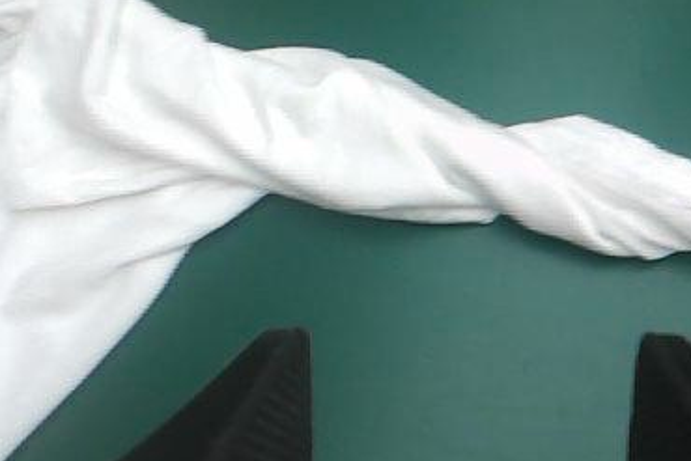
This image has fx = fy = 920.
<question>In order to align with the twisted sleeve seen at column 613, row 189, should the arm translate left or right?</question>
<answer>right</answer>
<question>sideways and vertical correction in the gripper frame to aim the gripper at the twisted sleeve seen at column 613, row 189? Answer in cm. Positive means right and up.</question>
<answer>(6.8, -9.3)</answer>
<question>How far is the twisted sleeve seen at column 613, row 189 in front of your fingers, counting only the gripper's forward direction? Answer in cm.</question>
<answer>29.0</answer>
